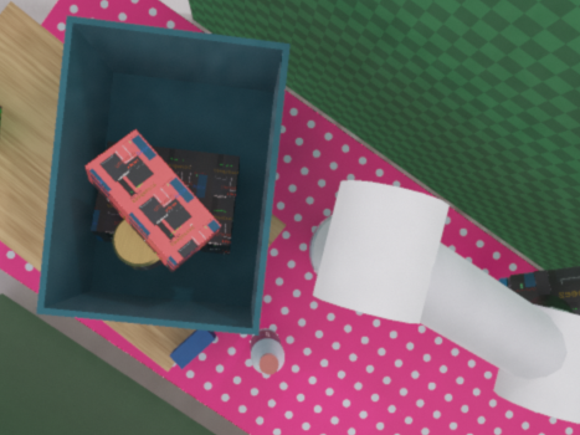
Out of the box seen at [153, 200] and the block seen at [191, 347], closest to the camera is the box.
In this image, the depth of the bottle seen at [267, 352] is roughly 803 mm.
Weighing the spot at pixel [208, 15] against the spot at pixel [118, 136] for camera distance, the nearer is the spot at pixel [118, 136].
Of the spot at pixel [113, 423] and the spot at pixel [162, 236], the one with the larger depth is the spot at pixel [113, 423].
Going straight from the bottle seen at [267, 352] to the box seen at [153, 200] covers 286 mm.
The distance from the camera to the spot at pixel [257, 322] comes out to 721 mm.
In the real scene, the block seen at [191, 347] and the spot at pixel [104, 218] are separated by 259 mm, point to point.
